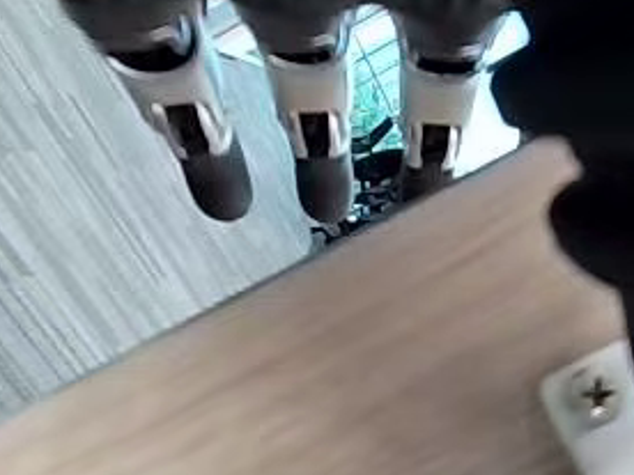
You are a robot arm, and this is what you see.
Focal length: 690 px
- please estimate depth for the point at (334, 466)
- approx. 110 millimeters
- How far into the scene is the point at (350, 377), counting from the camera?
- approx. 108 millimeters
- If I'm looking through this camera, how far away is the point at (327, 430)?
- approx. 111 millimeters
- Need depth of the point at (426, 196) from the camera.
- approx. 112 millimeters
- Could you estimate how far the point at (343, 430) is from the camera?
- approx. 110 millimeters
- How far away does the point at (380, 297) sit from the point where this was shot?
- approx. 106 millimeters
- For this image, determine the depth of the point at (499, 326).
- approx. 100 millimeters
